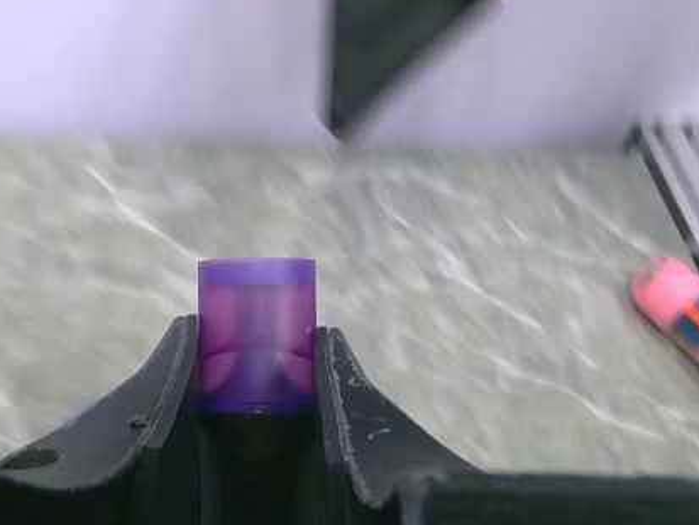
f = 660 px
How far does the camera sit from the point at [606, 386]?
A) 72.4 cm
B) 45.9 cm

B

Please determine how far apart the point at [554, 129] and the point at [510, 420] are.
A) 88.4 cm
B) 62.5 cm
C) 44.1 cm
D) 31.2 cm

D

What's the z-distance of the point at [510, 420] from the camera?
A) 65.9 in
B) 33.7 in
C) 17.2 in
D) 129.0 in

C

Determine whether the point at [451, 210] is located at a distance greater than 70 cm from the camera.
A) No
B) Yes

A

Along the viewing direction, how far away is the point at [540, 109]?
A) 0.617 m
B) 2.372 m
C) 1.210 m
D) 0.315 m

A

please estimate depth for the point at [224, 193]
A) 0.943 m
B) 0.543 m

B

